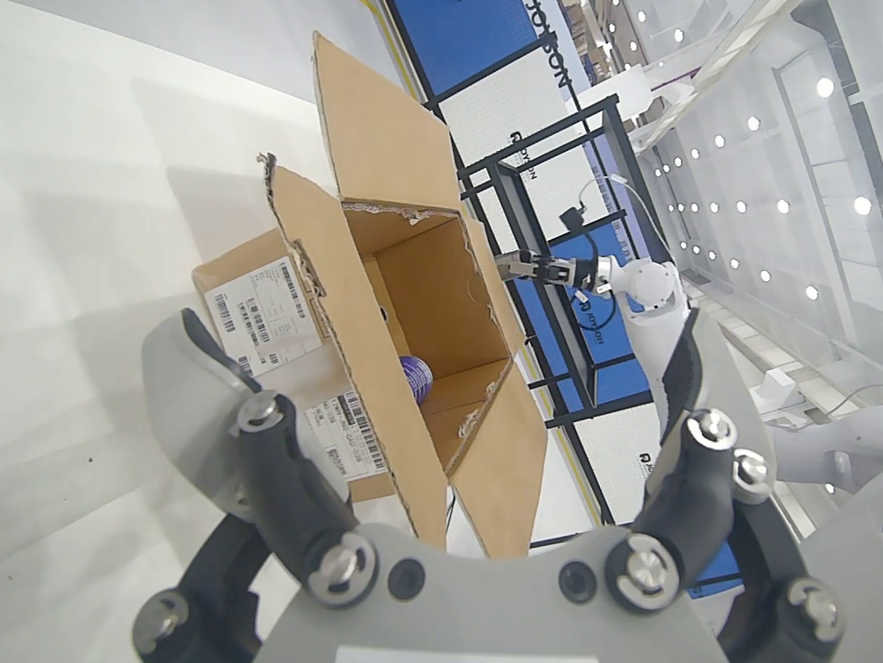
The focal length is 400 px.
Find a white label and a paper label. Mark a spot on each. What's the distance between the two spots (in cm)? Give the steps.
White label: at (262, 315), depth ≈ 31.7 cm
Paper label: at (336, 423), depth ≈ 31.7 cm
Gap across the image ≈ 10.4 cm
Depth gap = 31.7 - 31.7 = 0.0 cm
Straight-line distance = sqrt(gap across the image^2 + depth gap^2) = sqrt(10.4^2 + 0.0^2) = 10.4 cm
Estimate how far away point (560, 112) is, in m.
3.052
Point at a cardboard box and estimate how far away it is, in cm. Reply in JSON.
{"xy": [396, 272], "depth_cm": 61.9}
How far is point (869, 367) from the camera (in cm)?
460.1
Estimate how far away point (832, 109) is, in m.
4.072
